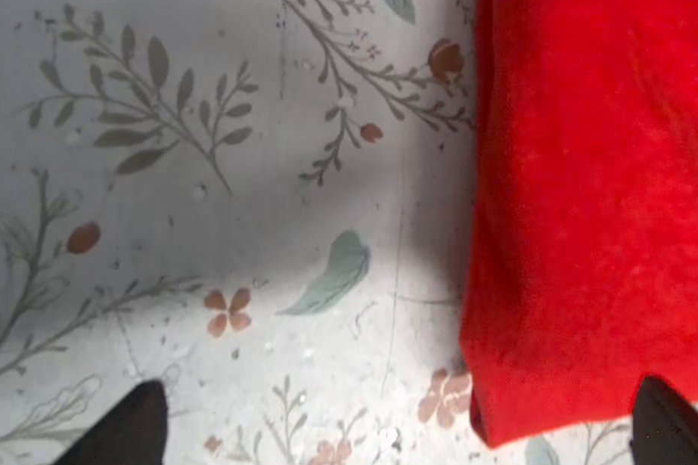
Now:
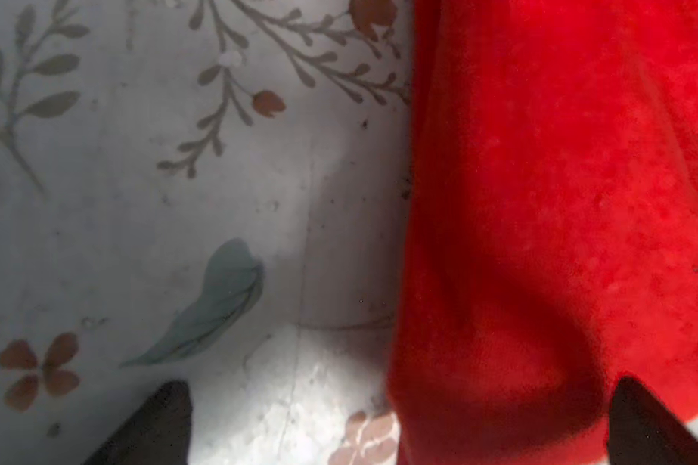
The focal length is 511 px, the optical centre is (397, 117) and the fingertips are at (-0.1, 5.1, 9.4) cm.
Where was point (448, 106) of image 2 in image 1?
[499, 132]
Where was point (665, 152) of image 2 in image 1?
[685, 164]
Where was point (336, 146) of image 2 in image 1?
[420, 162]
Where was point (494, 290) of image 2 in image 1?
[535, 267]
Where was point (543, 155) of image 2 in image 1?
[572, 167]
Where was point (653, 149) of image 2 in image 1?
[671, 162]
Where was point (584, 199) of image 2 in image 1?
[607, 200]
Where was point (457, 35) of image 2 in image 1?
[504, 80]
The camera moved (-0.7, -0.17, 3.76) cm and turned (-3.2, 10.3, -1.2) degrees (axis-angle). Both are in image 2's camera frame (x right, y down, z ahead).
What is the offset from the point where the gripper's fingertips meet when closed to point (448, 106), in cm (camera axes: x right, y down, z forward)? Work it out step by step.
In image 1: (499, 132)
Lens distortion: small
Without the rotation = (499, 132) rotated by (3.2, -10.3, 1.2) degrees = (406, 105)
Shift in x = 406 − 448 = -42 px
Pixels from centre = 406 − 397 = 9 px
Depth = (focal length × move right − pixels from centre × move ahead) / shift = (511 × (-0.7) − 9 × 3.76) / (-42) = (-357.7 − 33.84) / (-42) = -391.54 / (-42) = 9.3 cm
Right of the camera = (x − centre x) × depth / focal length = (448 − 397) × 9.3 / 511 = 0.9 cm
Down from the camera = (y − centre y) × depth / focal length = (106 − 117) × 9.3 / 511 = -0.2 cm
From the fingertips = (right, down, depth) − fingertips = (0.9, -0.2, 9.3) − (-0.1, 5.1, 9.4) = (1.0, -5.3, -0.1) cm
Between the fingers? no
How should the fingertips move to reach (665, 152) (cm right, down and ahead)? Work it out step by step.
In image 1: (685, 164)
Lens distortion: small
Without the rotation = (685, 164) rotated by (3.2, -10.3, 1.2) degrees = (573, 137)
Shift in x = 573 − 665 = -92 px
Pixels from centre = 573 − 397 = 176 px
Depth = (focal length × move right − pixels from centre × move ahead) / shift = (511 × (-0.7) − 176 × 3.76) / (-92) = (-357.7 − 661.76) / (-92) = -1019.46 / (-92) = 11.1 cm
Right of the camera = (x − centre x) × depth / focal length = (665 − 397) × 11.1 / 511 = 5.8 cm
Down from the camera = (y − centre y) × depth / focal length = (152 − 117) × 11.1 / 511 = 0.8 cm
From the fingertips = (right, down, depth) − fingertips = (5.8, 0.8, 11.1) − (-0.1, 5.1, 9.4) = (5.9, -4.3, 1.7) cm
Between the fingers? no
